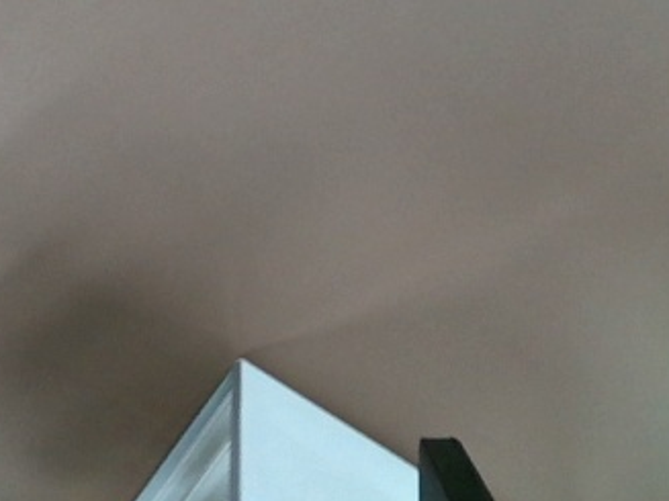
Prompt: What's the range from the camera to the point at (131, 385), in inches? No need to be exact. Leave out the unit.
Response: 24

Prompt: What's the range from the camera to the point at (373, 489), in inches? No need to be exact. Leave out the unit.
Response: 22

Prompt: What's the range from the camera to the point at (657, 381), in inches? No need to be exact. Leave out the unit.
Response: 26

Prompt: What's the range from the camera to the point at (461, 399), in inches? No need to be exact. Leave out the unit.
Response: 25

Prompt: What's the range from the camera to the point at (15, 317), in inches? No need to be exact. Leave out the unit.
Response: 23

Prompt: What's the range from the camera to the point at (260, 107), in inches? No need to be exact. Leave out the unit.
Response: 21

